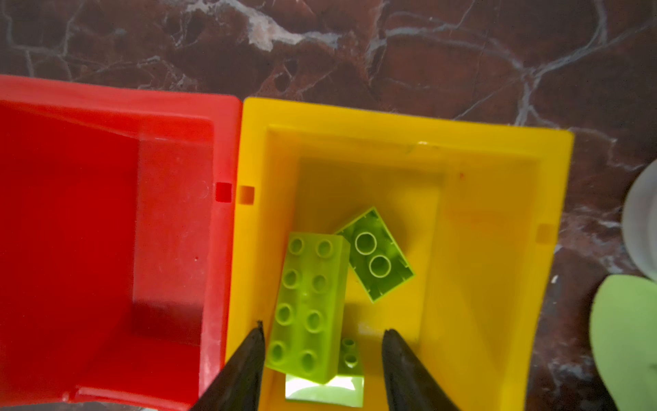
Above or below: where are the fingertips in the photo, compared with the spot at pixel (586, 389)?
Above

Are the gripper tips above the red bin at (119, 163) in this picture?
No

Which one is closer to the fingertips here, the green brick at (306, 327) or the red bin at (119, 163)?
The green brick

